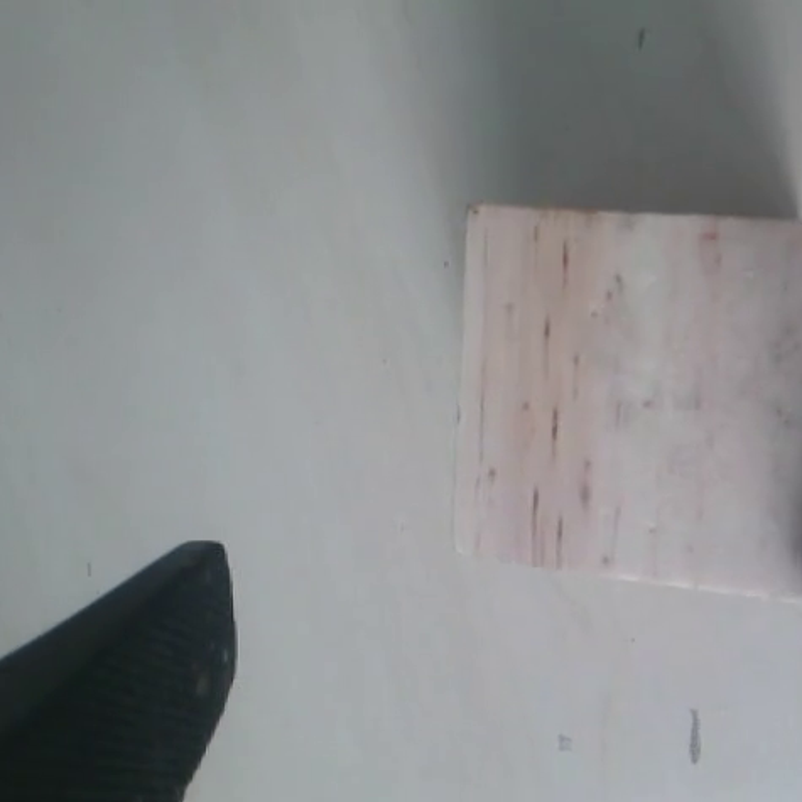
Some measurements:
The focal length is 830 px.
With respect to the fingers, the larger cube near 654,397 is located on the right.
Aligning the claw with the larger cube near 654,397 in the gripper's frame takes 2.1 cm to the right and 2.2 cm up.
